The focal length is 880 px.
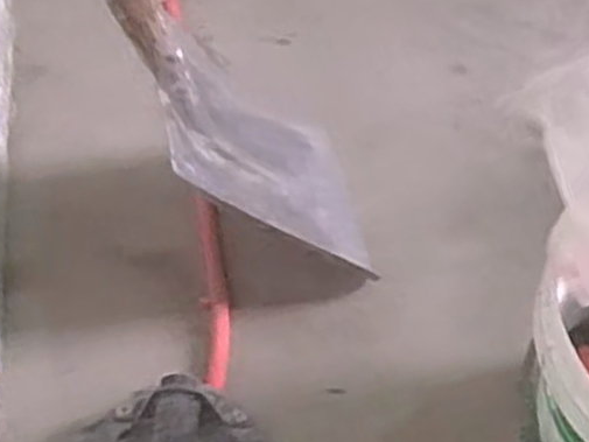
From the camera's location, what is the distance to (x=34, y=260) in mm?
921

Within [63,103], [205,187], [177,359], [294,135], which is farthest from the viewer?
[63,103]

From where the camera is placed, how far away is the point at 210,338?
2.753 ft

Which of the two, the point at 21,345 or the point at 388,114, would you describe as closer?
the point at 21,345

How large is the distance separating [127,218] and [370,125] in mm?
283

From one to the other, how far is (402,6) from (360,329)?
17.99 inches

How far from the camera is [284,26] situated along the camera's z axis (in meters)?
1.09

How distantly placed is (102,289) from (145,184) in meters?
0.13

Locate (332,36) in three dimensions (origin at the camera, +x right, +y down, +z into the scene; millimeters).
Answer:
(47, -224, 1069)

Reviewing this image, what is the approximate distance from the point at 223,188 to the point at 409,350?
227mm

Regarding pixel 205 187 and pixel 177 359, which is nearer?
pixel 205 187

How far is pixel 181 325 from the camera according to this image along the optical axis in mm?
870

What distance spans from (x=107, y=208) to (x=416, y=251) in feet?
1.09

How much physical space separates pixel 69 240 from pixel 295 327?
269mm

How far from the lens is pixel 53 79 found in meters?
1.08

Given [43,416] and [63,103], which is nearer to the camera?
[43,416]

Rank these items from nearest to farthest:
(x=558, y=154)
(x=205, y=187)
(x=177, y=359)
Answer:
(x=558, y=154), (x=205, y=187), (x=177, y=359)

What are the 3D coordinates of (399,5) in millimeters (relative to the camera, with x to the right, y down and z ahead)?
(131, -269, 1093)

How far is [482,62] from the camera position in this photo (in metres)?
1.03

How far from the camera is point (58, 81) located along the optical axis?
1079 millimetres

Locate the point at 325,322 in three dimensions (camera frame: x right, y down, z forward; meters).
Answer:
(0.030, 0.097, 0.837)

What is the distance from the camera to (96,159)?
3.214ft

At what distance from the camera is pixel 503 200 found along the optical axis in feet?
2.95
